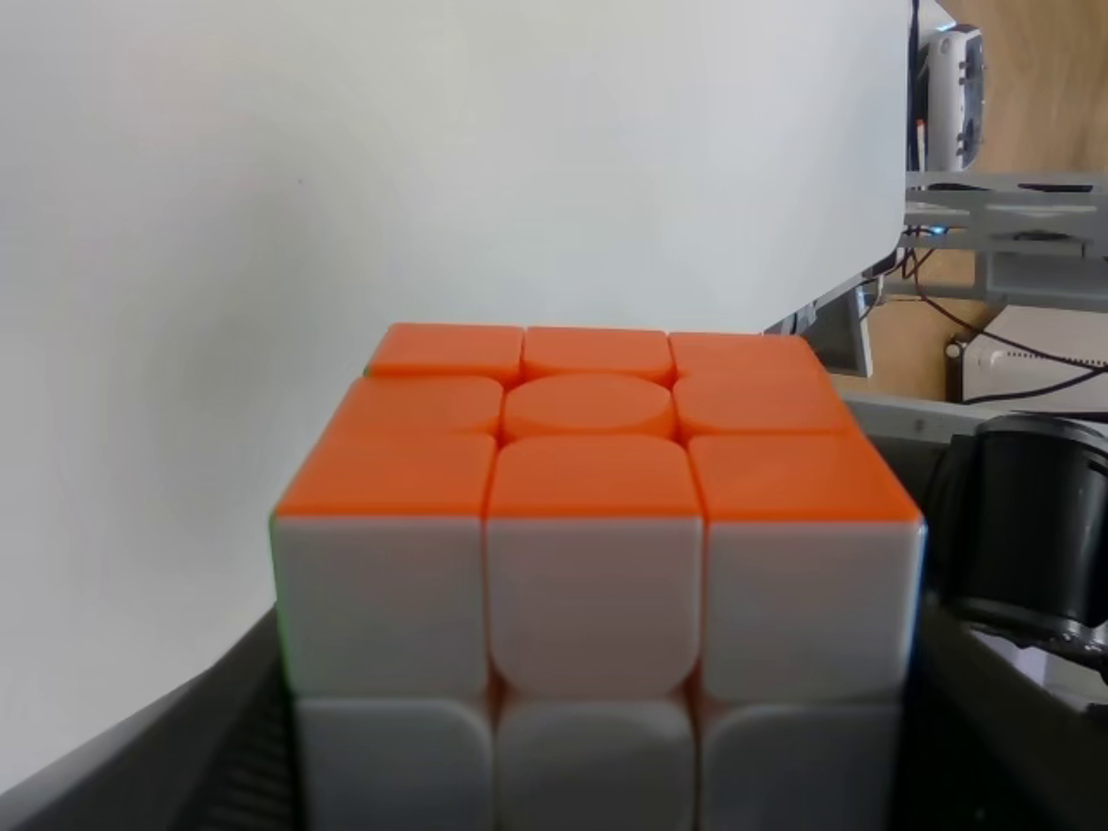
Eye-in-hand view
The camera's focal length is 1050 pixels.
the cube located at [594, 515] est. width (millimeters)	17
